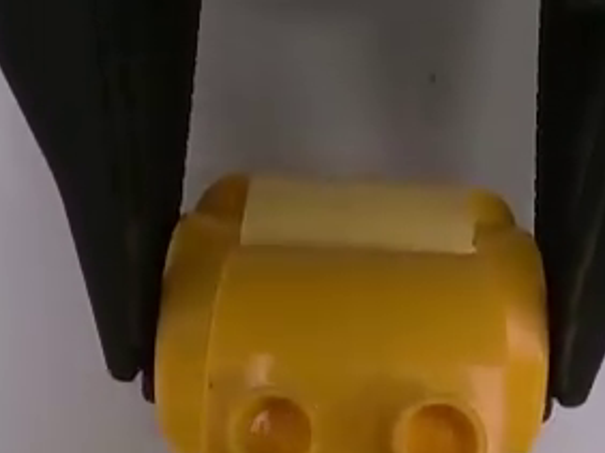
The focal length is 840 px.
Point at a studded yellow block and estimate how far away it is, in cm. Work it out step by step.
Location: (352, 346)
Edges: (172, 445), (530, 445)
Size in pixels = 530 - 172 = 358 px
Actual size ≈ 4.2 cm
Distance = focal length × actual size / size in pixels = 840 × 4.2 / 358 = 9.9 cm
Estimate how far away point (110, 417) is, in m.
0.139
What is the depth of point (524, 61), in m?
0.157
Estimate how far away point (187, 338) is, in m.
0.100
